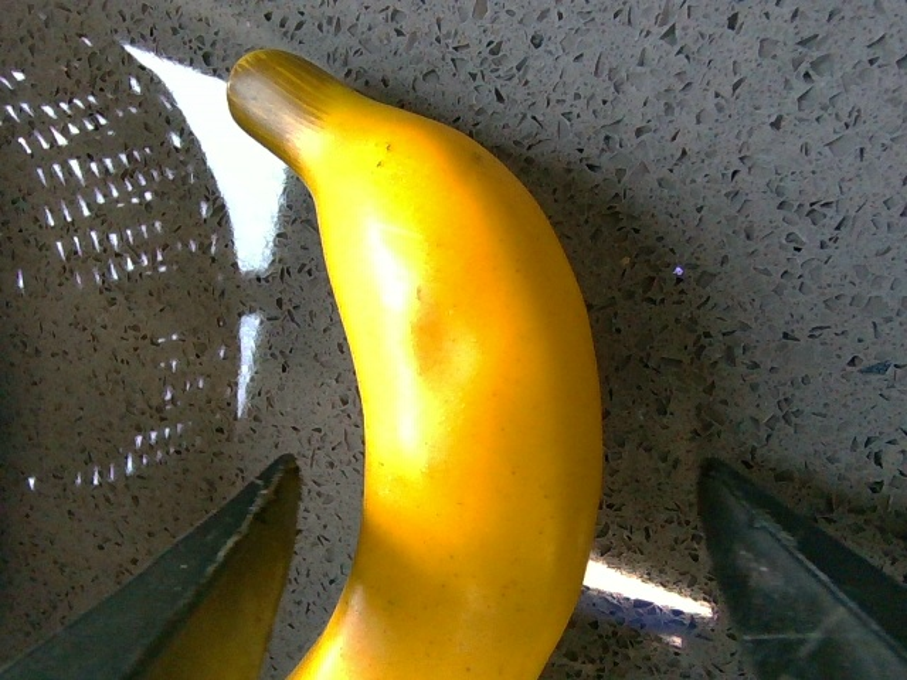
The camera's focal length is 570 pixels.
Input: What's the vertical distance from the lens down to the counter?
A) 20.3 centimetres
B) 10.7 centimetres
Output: B
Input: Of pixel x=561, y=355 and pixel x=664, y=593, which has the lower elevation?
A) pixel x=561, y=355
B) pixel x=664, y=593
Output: B
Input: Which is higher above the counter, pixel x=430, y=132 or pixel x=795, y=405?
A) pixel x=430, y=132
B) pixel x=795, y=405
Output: A
